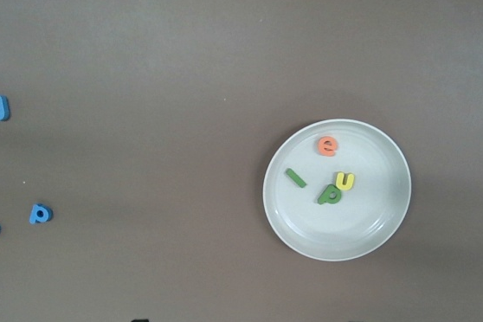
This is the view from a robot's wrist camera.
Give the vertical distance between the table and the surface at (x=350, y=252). 0.6 inches.
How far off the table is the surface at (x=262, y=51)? 0.0 inches.
